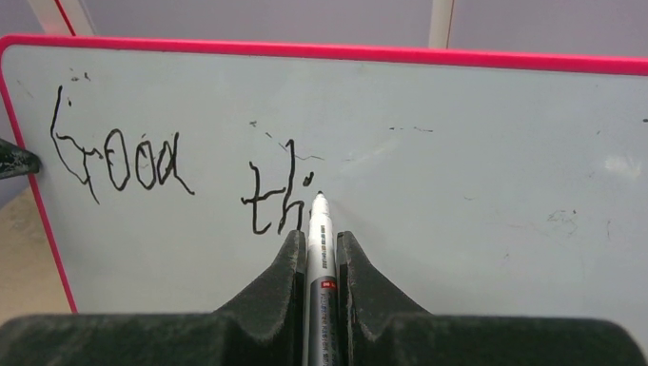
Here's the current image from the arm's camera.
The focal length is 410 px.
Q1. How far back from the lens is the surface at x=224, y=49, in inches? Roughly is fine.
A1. Roughly 8 inches from the viewpoint.

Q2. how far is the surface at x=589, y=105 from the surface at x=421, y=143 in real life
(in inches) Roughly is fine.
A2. My estimate is 3 inches.

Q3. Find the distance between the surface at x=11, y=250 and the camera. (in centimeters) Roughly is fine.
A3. Roughly 53 centimeters from the viewpoint.

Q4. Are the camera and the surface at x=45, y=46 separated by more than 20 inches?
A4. no

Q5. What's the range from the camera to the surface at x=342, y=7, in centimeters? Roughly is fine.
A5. It's about 55 centimeters away.

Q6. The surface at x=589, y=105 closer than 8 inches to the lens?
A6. yes

